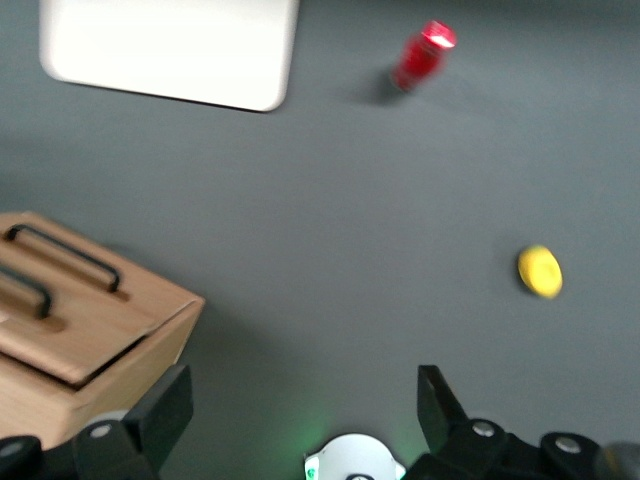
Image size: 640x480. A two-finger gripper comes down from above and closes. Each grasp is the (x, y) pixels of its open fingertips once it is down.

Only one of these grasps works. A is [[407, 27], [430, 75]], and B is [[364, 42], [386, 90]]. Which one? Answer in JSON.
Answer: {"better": "A", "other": "misses"}

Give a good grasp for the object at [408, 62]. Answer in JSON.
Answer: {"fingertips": [[408, 33], [447, 64]]}

